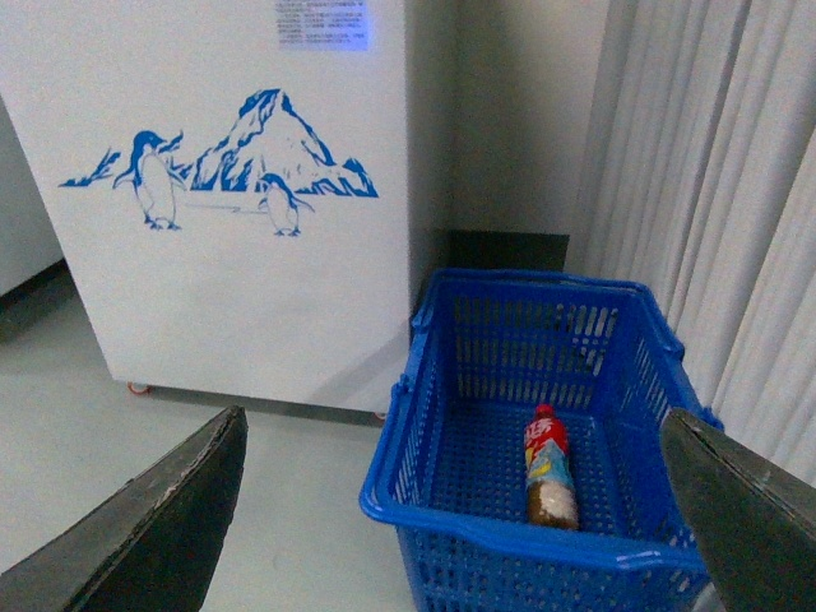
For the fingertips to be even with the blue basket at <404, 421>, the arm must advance 0.324 m.
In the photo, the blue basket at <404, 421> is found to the left of the gripper.
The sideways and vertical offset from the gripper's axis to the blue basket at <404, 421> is 0.013 m left and 0.293 m down.
